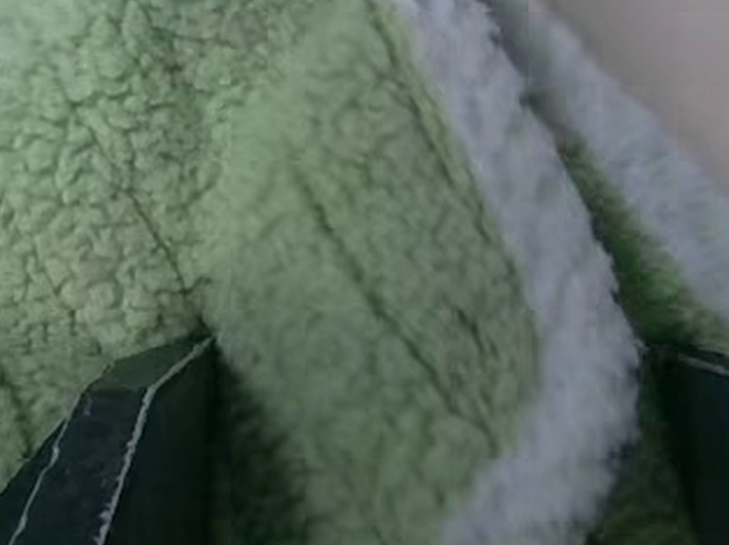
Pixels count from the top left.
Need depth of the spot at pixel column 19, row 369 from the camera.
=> Roughly 9.1 cm
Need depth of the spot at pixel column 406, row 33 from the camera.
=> Roughly 9.2 cm
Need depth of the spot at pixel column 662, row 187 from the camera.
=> Roughly 9.7 cm
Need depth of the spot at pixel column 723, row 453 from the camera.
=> Roughly 8.1 cm
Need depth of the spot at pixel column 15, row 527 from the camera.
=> Roughly 6.5 cm
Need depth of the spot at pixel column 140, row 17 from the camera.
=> Roughly 10.1 cm
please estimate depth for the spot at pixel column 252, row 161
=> Roughly 9.6 cm
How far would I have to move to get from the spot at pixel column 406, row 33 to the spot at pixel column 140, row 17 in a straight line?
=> Roughly 3.0 cm
